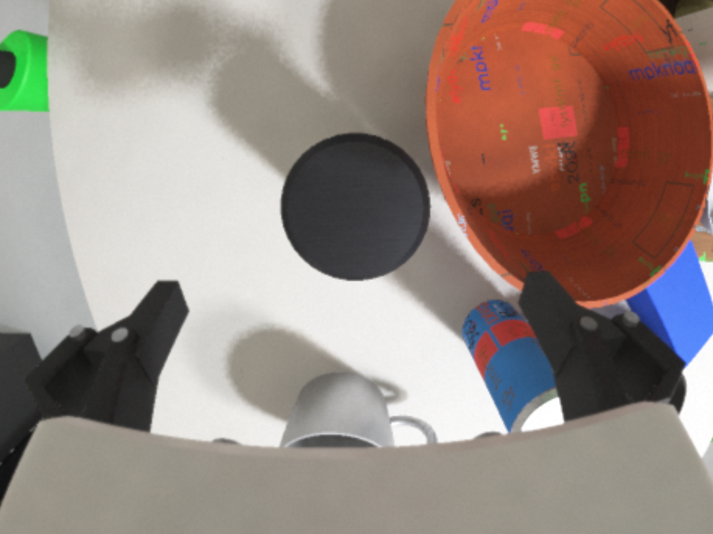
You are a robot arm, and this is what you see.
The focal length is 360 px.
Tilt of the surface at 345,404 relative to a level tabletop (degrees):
86
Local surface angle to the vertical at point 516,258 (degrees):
12
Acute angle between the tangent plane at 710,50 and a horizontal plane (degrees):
90
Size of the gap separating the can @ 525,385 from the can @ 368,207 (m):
0.105
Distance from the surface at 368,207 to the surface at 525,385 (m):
0.135
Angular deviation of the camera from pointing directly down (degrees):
18
